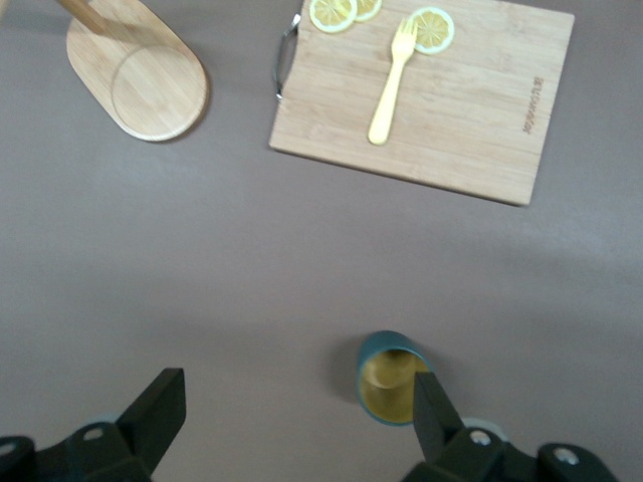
Q1. Assuming grippers parked at each side edge of the image and the closer one picks things up, will the left gripper pick up the cutting board @ [469, 128]?
(A) yes
(B) no
A1. (B)

Q2. Is it true that the part of the cutting board @ [469, 128] is anywhere but the right half of the image?
(A) yes
(B) no
A2. (B)

